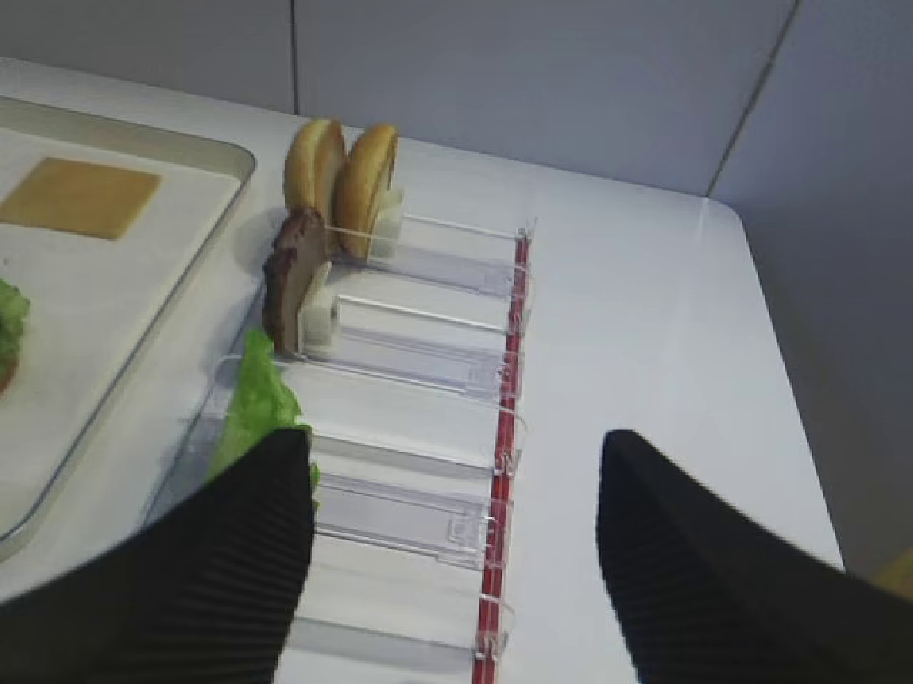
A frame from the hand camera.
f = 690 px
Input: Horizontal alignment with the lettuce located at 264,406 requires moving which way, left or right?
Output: Left
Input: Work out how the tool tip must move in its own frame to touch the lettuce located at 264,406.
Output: 8.6 cm left, 8.3 cm down, 17.2 cm forward
